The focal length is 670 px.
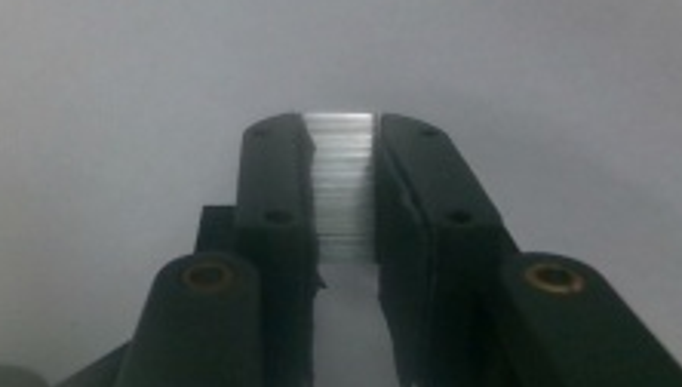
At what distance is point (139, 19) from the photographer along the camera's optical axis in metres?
0.134

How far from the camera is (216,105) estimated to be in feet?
0.429

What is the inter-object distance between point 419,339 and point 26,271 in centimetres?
8.4

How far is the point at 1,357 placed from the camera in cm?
12.3

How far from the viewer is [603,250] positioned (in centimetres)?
12.5

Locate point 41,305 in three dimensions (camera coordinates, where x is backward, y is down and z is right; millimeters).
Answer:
(-125, 21, -57)

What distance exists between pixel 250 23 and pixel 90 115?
0.123ft

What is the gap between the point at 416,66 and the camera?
0.430 feet

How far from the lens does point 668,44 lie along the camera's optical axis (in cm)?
13.0

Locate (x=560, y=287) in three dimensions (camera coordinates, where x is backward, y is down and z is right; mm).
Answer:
(-70, 9, 22)

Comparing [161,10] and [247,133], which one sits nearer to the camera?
[247,133]

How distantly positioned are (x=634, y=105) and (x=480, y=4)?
34mm

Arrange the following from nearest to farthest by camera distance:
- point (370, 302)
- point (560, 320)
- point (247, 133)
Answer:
point (560, 320) < point (247, 133) < point (370, 302)

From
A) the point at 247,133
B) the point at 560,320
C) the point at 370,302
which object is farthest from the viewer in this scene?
the point at 370,302

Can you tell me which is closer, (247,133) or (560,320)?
(560,320)

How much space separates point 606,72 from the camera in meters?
0.129

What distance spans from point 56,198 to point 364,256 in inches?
2.59

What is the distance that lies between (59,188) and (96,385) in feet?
0.249

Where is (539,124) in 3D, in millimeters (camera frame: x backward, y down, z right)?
(-128, -13, 37)

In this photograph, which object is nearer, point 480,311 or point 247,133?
point 480,311

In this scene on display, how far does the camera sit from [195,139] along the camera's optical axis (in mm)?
130

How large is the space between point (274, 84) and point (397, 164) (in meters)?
0.050

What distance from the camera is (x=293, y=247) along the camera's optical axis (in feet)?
0.244
